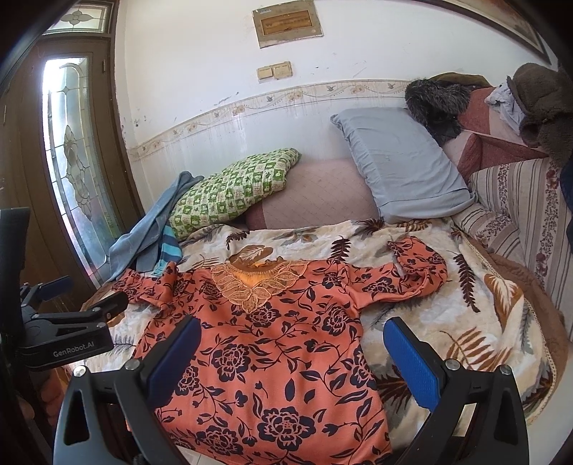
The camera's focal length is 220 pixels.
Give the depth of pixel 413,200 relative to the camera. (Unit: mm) Somewhere near 596 millimetres.
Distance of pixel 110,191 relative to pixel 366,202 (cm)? That's roughly 140.7 centimetres.
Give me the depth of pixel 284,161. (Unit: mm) About 798 millimetres.
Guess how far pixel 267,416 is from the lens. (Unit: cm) Its depth is about 24.9 centimetres.
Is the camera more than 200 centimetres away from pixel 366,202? No.
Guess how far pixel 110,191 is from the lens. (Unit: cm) About 97.3 centimetres from the camera.
